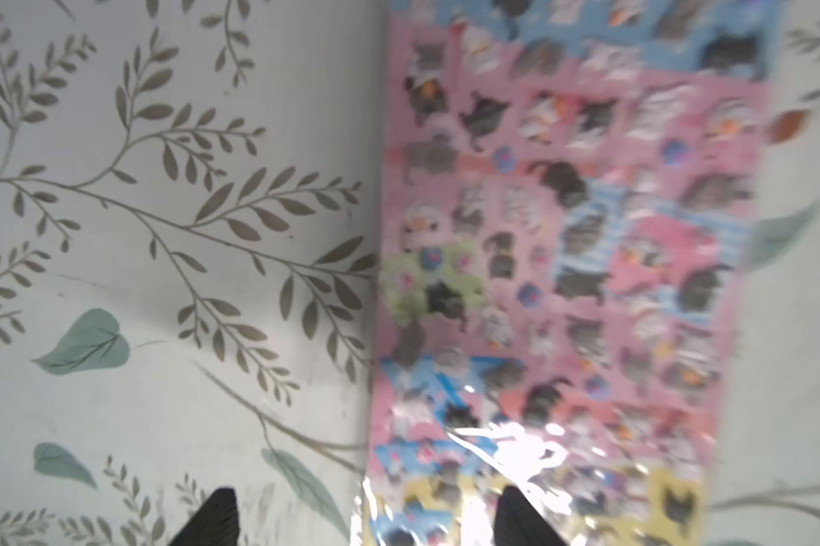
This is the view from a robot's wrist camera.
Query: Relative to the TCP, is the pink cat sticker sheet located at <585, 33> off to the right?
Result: yep
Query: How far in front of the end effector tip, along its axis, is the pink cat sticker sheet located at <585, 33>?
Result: 5.7 centimetres
